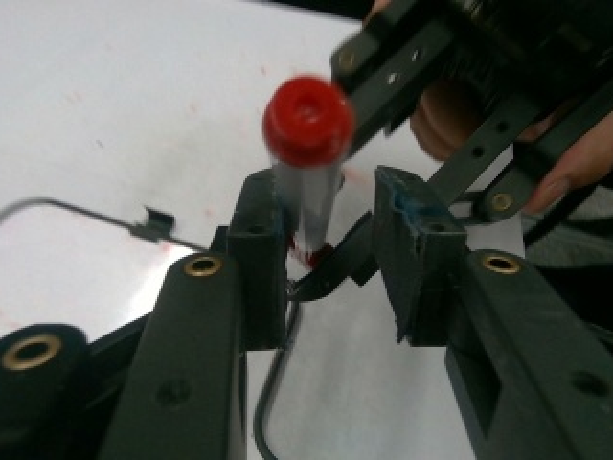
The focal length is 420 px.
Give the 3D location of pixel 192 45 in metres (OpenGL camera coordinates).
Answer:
(-0.098, 0.158, -0.353)

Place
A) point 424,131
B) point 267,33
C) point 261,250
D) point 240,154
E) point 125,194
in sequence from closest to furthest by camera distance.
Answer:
1. point 261,250
2. point 424,131
3. point 125,194
4. point 240,154
5. point 267,33

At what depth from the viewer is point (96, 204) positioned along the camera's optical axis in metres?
0.229

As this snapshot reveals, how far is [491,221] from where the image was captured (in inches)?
5.01

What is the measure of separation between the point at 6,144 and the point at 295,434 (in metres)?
0.239

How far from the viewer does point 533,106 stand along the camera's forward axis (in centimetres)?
12.5

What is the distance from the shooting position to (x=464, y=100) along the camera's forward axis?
15.8cm

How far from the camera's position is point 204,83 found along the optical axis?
1.042ft

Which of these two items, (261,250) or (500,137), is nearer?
(261,250)

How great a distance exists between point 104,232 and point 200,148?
0.280 ft

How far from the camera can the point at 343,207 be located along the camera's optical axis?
0.251 metres

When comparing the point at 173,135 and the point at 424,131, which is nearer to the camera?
the point at 424,131

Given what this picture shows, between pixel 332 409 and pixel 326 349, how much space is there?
0.026 metres

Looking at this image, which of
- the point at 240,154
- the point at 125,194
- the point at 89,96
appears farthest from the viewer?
the point at 89,96

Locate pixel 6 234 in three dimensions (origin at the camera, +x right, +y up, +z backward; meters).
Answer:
(-0.151, -0.002, -0.207)

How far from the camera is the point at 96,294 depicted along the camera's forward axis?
19.2 cm

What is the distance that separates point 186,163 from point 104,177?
0.048 metres

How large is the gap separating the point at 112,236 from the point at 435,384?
0.174 m

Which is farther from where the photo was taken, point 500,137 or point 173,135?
point 173,135

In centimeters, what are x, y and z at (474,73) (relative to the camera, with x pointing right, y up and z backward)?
(5.8, 5.4, -14.2)

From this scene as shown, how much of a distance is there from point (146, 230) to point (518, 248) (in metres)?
0.215

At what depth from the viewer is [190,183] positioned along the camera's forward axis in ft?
0.815

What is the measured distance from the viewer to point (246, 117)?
0.297 m
